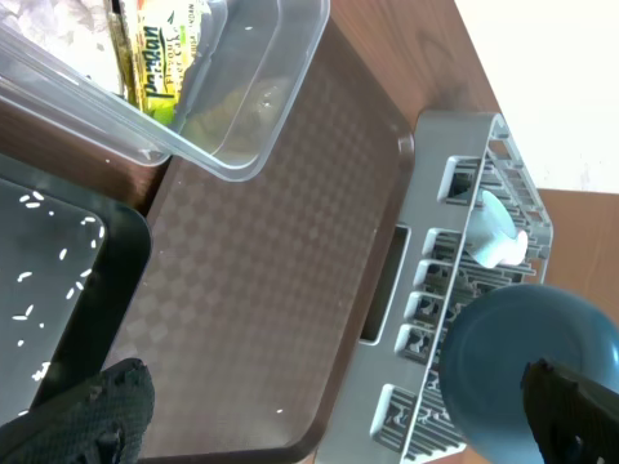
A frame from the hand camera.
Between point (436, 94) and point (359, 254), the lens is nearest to point (359, 254).
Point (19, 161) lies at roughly 22.0 centimeters from the camera.
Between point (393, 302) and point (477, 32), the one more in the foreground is point (393, 302).
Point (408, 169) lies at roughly 53.2 centimeters from the camera.
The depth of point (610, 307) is 86.2 centimeters.
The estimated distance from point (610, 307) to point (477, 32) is 65.6 centimeters.
